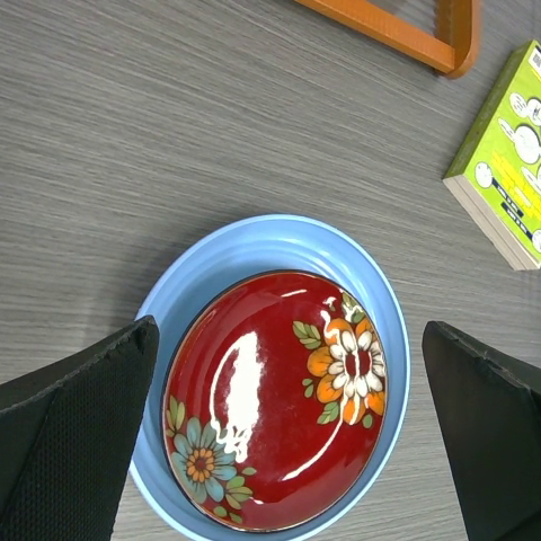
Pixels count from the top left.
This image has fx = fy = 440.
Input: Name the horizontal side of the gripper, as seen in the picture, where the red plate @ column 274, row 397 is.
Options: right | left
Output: left
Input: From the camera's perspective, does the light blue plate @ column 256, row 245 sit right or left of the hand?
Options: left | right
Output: left
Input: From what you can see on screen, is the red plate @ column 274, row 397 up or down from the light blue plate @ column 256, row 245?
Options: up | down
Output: down
